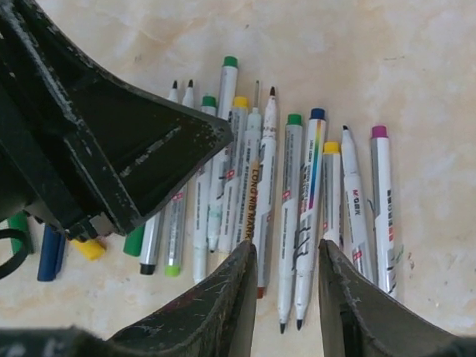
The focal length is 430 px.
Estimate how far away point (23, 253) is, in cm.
31.5
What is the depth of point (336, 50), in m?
0.280
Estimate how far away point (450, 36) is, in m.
0.262
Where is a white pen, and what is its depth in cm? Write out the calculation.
Location: (315, 136)
Edge pixels: (300, 329), (316, 108)
Apparent size = sqrt((316 - 300)**2 + (329 - 108)**2) = 222 px
Physical size ~ 13.6 cm
Distance from the camera = focal length * physical size / apparent size = 430 * 13.6 / 222 = 26.3 cm
